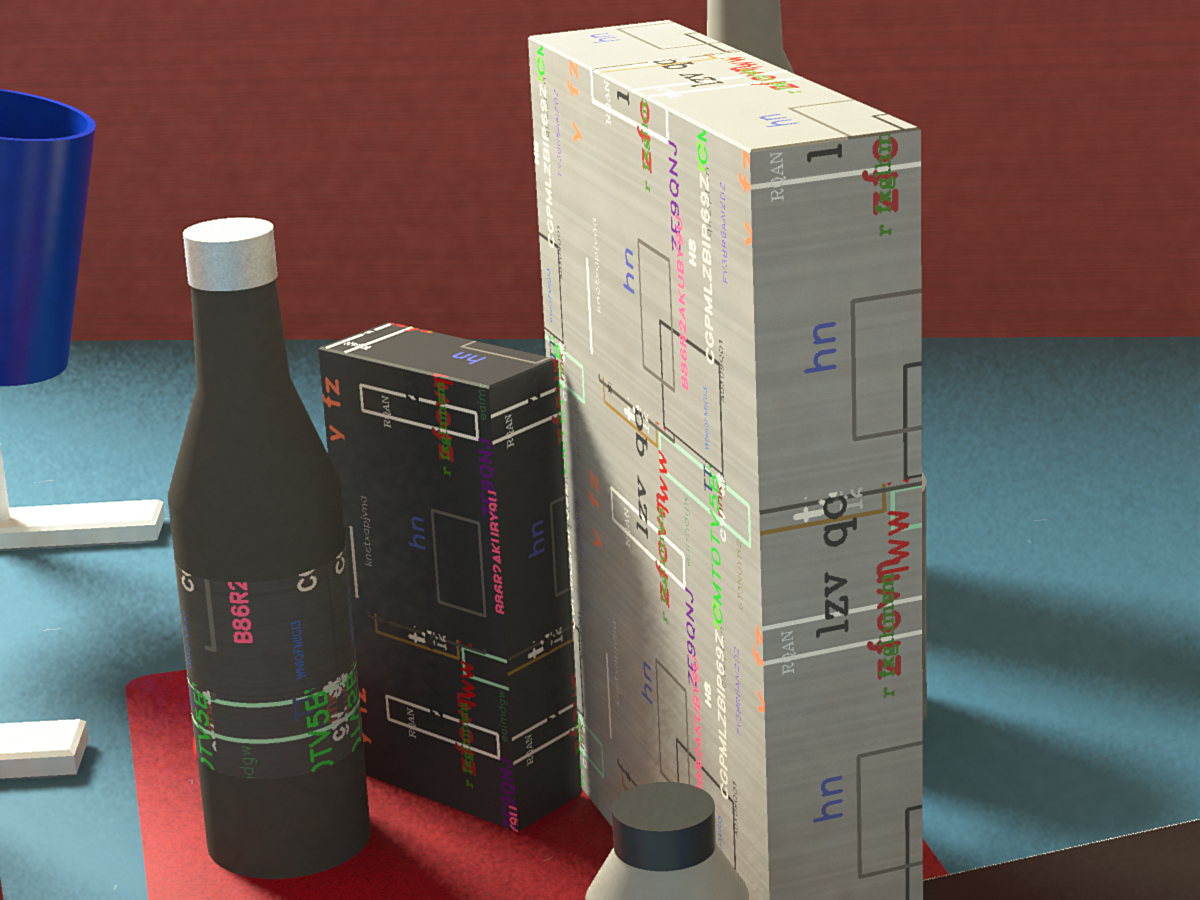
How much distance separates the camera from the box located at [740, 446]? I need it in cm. ~73.5 centimetres
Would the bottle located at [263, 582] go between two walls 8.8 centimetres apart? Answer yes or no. Yes
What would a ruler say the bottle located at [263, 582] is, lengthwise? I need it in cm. ~23.5 centimetres
